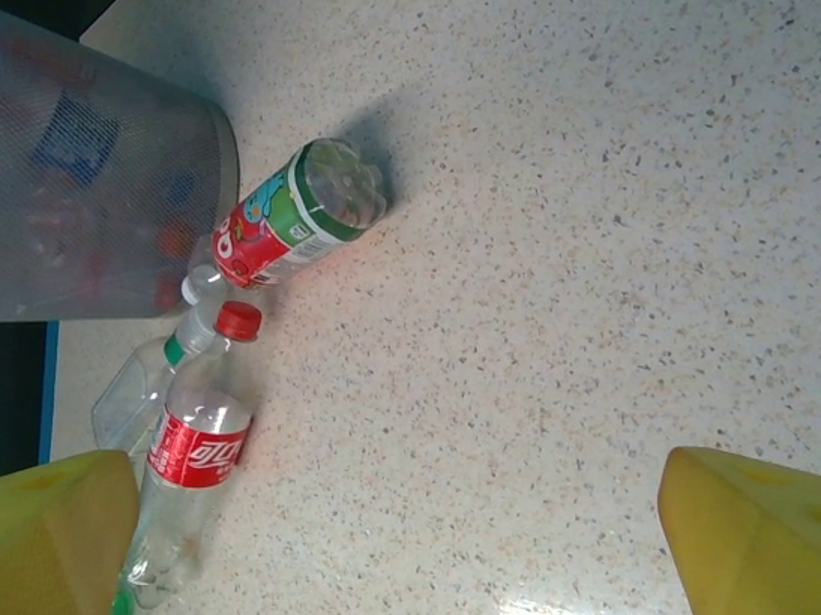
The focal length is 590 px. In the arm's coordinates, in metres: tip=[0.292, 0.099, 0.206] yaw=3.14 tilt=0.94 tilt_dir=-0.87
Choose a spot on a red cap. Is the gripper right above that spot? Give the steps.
Red cap: at (237, 321)
Spot straight below the gripper: (719, 418)
Offset right in the image ≈ -0.283 m
Offset up in the image ≈ 0.060 m
Image right, in the arm's axes = (cos(yaw), sin(yaw)) = (cos(3.14), sin(3.14)) = (-1.000, 0.002)
Image up, in the arm's axes = (-sin(yaw), cos(yaw)) = (-0.002, -1.000)
Move = offset right × image right + offset up × image up = -0.283 × (-1.000, 0.002) + 0.060 × (-0.002, -1.000) = (0.283, -0.061) m
New position = tip + move = (0.292, 0.099) + (0.283, -0.061) = (0.575, 0.038) m
Distance to move = √(0.283² + (-0.061)²) = 0.289 m
Lined up (within 0.02 m)? 0.289 ≥ 0.02, so no
